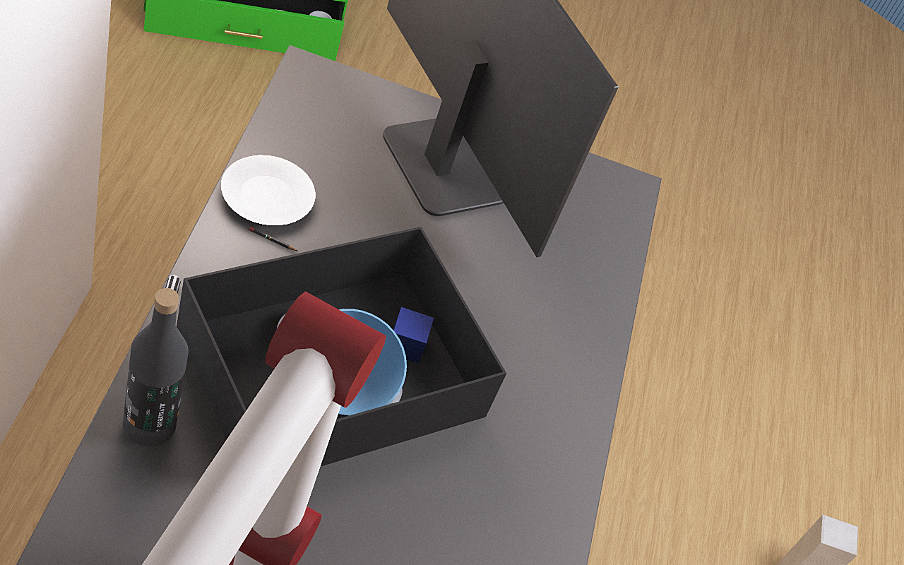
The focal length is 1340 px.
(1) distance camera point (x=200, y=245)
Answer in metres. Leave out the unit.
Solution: 2.18
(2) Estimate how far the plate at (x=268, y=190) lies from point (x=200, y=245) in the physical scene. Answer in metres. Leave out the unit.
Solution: 0.17
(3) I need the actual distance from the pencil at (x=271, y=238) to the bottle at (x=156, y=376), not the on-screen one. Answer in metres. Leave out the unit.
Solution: 0.48
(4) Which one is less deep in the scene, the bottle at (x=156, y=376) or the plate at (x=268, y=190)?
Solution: bottle
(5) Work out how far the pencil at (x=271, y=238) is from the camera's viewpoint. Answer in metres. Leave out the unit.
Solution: 2.22
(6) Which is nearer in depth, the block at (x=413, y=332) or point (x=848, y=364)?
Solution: block at (x=413, y=332)
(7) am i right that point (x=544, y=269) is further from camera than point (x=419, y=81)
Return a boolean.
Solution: False
